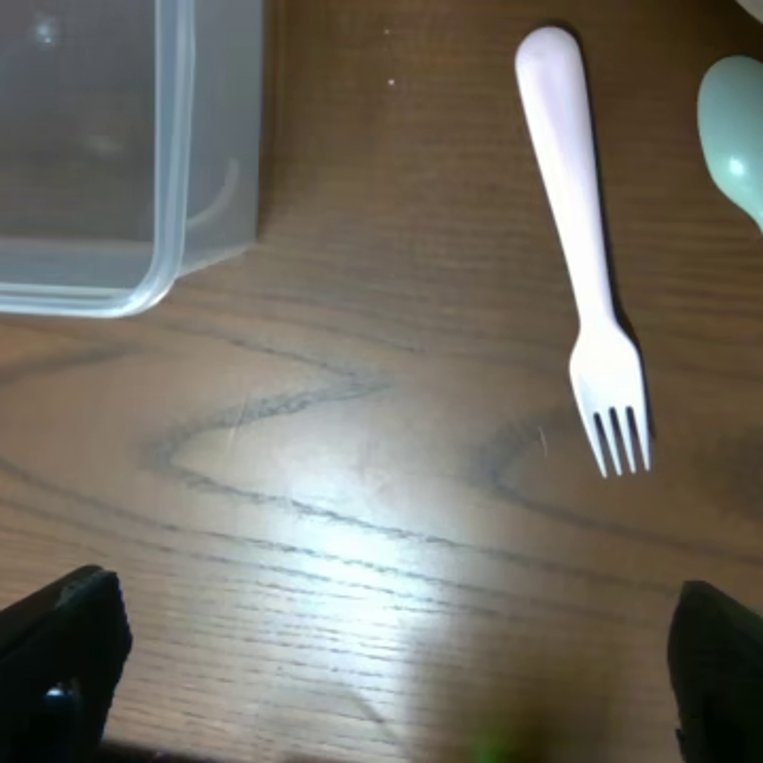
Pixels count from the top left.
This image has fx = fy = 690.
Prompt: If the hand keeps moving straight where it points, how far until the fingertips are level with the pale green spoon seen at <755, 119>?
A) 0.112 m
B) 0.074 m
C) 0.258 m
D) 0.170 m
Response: D

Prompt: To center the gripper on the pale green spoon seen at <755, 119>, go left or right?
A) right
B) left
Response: A

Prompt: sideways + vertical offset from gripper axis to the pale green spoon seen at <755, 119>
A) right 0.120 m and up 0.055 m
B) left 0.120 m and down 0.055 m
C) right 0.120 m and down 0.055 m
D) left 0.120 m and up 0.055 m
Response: A

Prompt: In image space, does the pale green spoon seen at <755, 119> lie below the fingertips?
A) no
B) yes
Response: A

